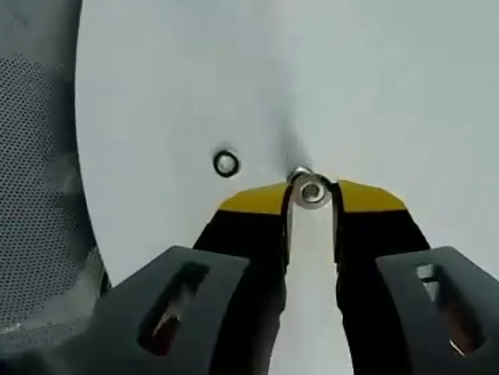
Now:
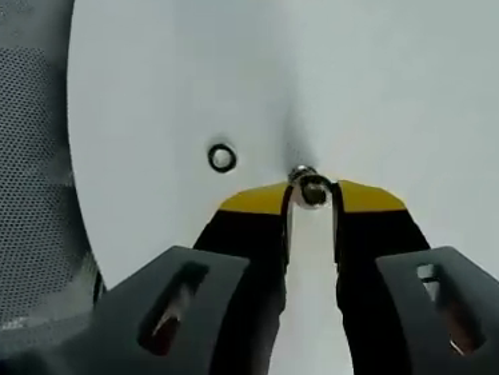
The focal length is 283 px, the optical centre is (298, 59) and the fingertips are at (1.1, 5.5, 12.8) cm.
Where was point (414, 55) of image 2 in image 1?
[405, 64]
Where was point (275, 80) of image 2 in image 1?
[274, 90]
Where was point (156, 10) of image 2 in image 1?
[161, 23]
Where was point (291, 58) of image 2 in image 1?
[289, 69]
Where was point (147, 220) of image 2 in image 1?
[153, 223]
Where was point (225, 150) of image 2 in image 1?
[229, 156]
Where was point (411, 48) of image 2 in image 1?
[403, 58]
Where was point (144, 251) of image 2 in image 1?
[150, 253]
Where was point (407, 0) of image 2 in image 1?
[399, 13]
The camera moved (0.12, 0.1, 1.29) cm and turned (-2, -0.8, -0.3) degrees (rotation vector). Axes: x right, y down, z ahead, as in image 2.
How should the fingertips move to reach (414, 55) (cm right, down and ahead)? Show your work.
Match in image 1: (405, 64)
Lens distortion: small
Without the rotation = (405, 64) rotated by (2, 0.8, 0.3) degrees = (410, 55)
Shift in x = 410 − 414 = -4 px, too small to triangulate
Estimated depth ≈ 19.9 cm
Right of the camera ≈ 8.6 cm
Down from the camera ≈ -0.3 cm
From the fingertips = (right, down, depth) − fingertips = (8.6, -0.3, 19.9) − (1.1, 5.5, 12.8) = (7.5, -5.8, 7.1) cm
Between the fingers? no
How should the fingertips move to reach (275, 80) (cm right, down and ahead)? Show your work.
Match in image 1: (274, 90)
Lens distortion: small
Without the rotation = (274, 90) rotated by (2, 0.8, 0.3) degrees = (278, 80)
Shift in x = 278 − 275 = 3 px, too small to triangulate
Estimated depth ≈ 18.7 cm
Right of the camera = (x − centre x) × depth / focal length = (275 − 298) × 18.7 / 283 = -1.5 cm
Down from the camera = (y − centre y) × depth / focal length = (80 − 59) × 18.7 / 283 = 1.4 cm
From the fingertips = (right, down, depth) − fingertips = (-1.5, 1.4, 18.7) − (1.1, 5.5, 12.8) = (-2.6, -4.1, 5.9) cm
Between the fingers? no
